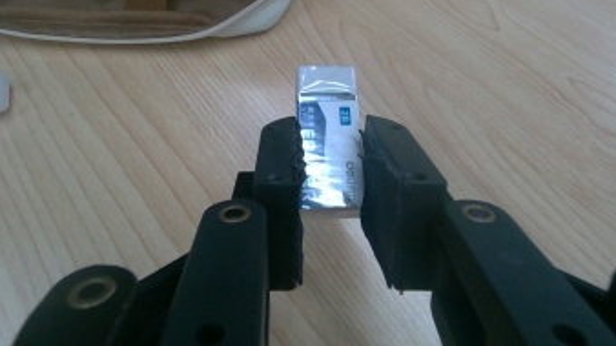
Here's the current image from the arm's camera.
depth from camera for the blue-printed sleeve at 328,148 Its depth is about 90 mm.
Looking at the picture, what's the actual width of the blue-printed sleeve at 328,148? Around 14 mm across.
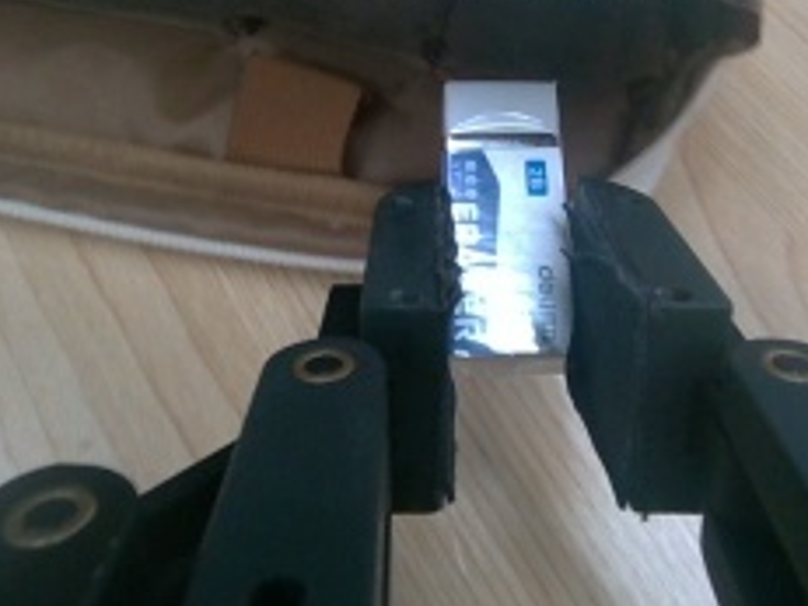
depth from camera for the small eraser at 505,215 Its depth is about 90 mm.
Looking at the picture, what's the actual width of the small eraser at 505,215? Around 13 mm across.
